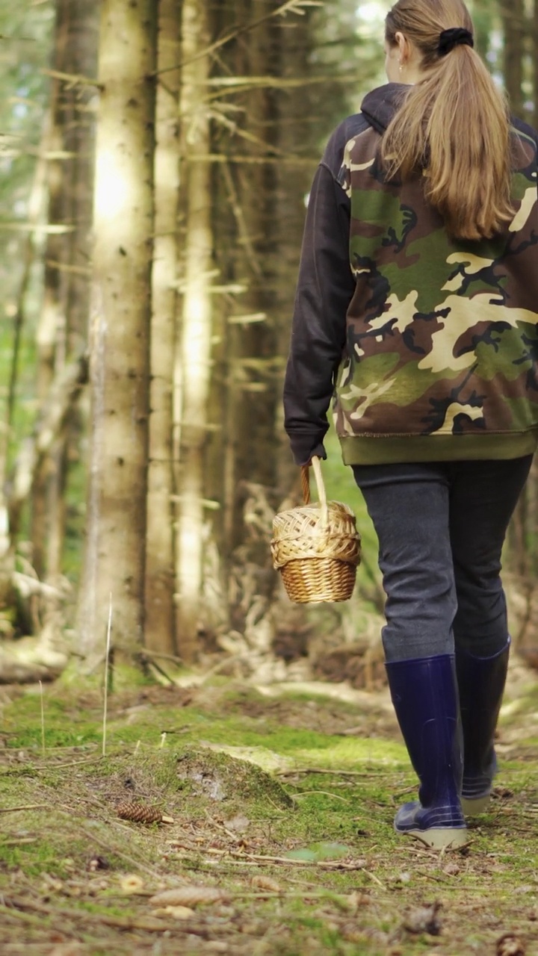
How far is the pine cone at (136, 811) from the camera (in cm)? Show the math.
Edge pixels: (115, 807), (162, 818)
True span ≈ 12.4 cm
Span in the image = √((162 − 115)² + (818 − 807)²) = 48 px
Focal length ≈ 1120 px
Distance = focal length × true span ÷ span in the image = 1120 × 12.4 ÷ 48 = 289.3 cm
